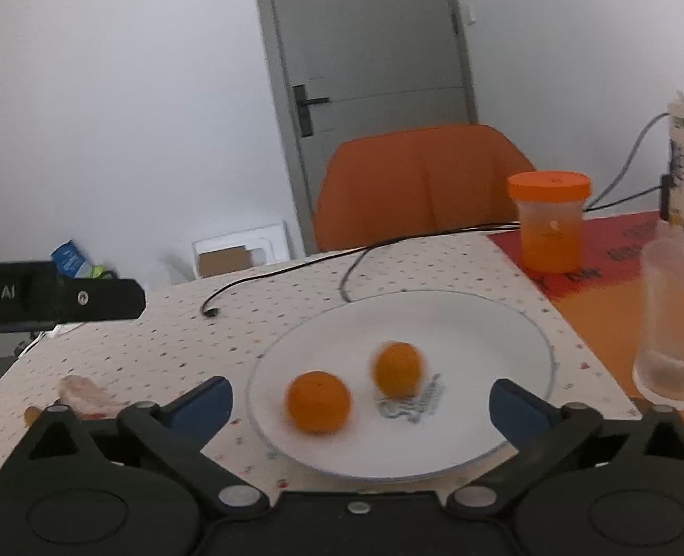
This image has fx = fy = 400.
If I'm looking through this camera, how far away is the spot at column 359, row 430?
0.25 metres
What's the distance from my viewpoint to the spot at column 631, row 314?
0.31 metres
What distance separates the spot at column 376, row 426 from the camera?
0.25 metres
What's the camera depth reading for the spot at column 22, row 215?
1.69 metres
